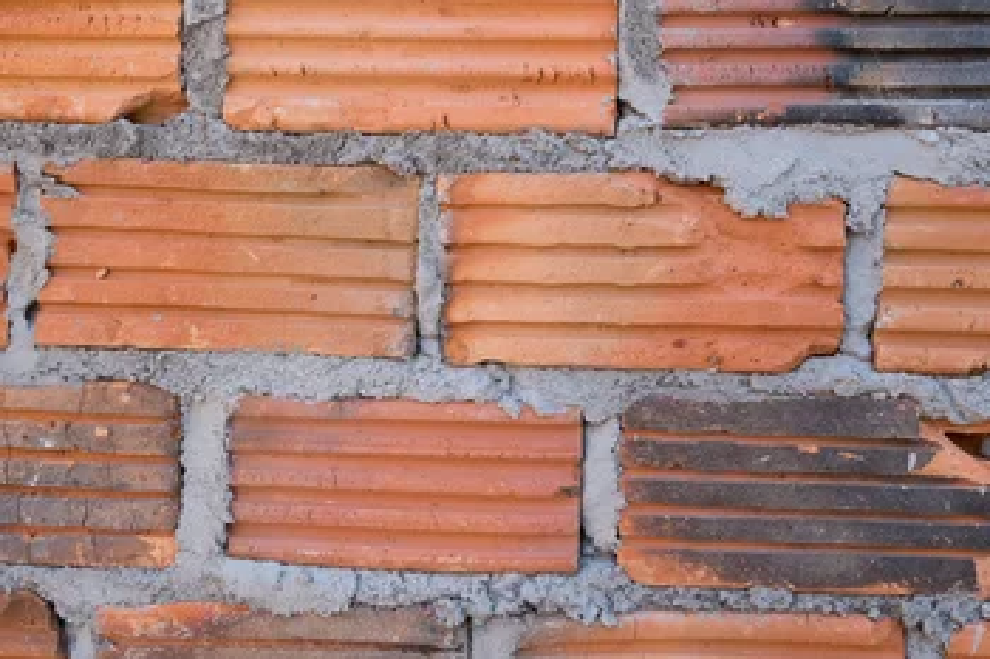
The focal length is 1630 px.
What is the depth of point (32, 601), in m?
0.671
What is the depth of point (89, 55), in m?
0.664
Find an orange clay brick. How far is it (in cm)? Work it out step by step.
Location: (637, 275)
Edge pixels: (451, 261), (841, 289)
Span in the image = √((841 − 451)² + (289 − 261)²) = 391 px
Physical span ≈ 15.8 cm
Depth = focal length × physical span / span in the image = 1630 × 15.8 / 391 = 65.9 cm
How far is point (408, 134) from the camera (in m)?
0.657
